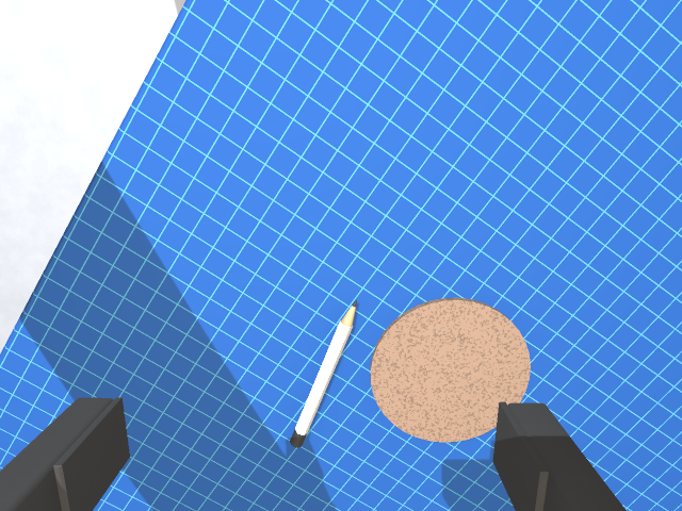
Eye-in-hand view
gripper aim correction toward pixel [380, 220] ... 29 mm right / 38 mm up
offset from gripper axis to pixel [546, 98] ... 111 mm right / 101 mm up
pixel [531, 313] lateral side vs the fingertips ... right
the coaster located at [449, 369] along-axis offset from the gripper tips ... 127 mm
